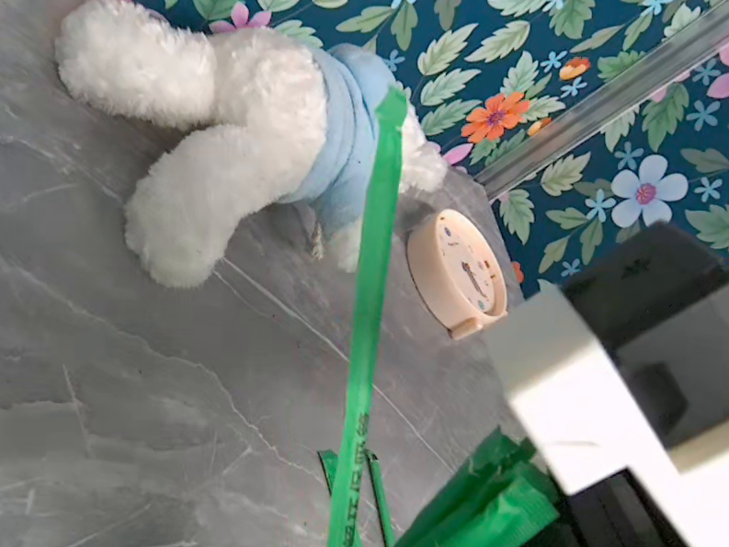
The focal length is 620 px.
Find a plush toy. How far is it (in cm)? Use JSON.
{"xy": [276, 99], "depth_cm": 40.9}
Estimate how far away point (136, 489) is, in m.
0.33
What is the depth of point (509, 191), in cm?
91.0
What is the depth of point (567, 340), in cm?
11.8
